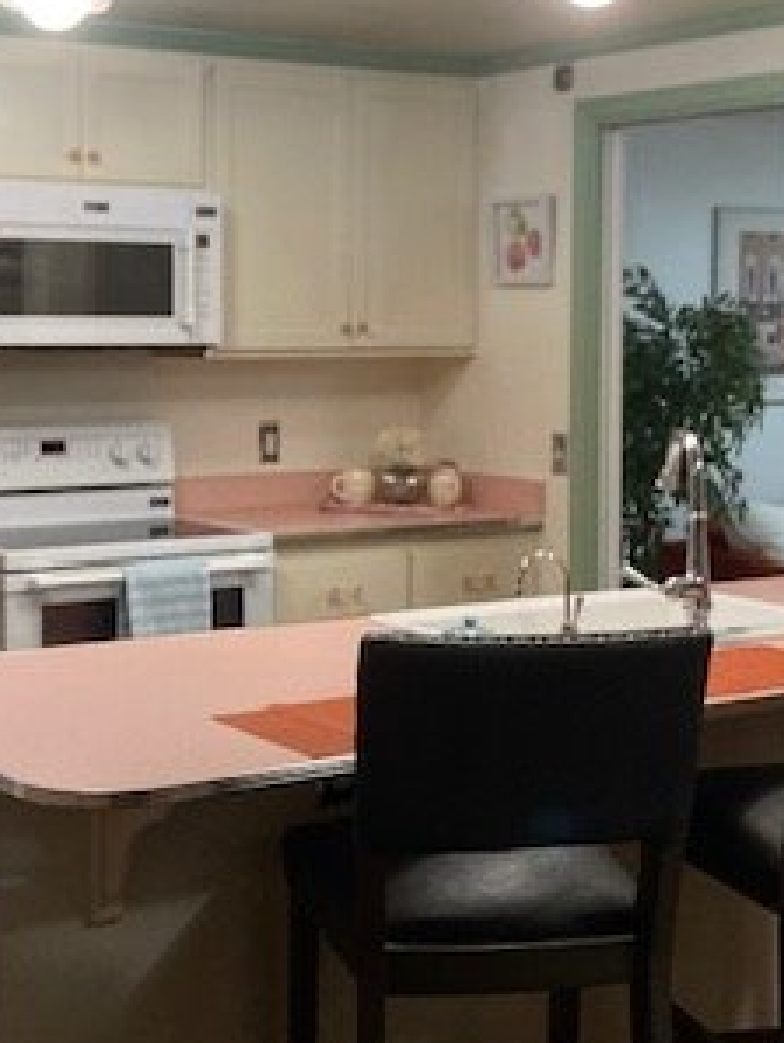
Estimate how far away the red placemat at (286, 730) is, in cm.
259.0
